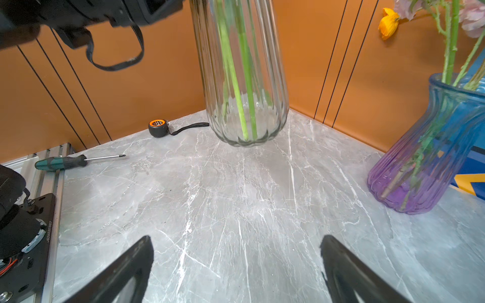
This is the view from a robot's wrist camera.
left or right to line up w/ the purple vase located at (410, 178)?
right
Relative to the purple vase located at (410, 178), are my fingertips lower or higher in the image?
lower
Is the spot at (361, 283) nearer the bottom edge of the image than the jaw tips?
yes
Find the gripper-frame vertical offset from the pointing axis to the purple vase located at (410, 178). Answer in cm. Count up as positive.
-9.5
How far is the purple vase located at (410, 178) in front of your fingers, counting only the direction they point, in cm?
17.9
